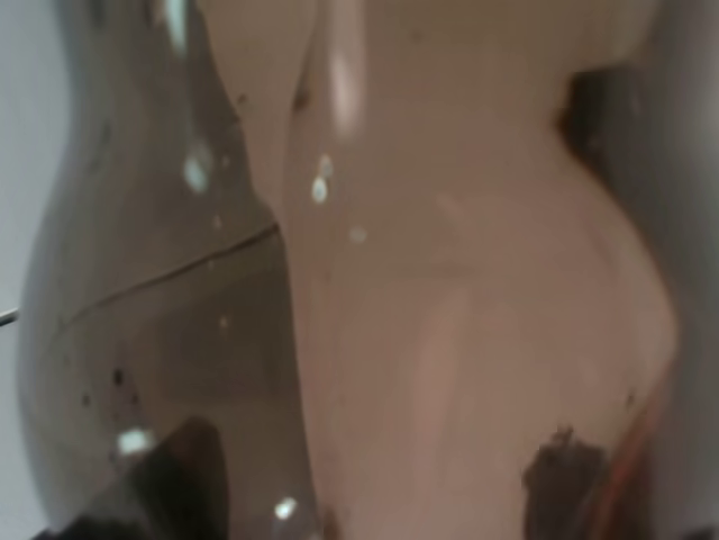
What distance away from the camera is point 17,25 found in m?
0.42

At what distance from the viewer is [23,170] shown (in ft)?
1.40

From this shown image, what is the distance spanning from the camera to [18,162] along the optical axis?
0.42 meters
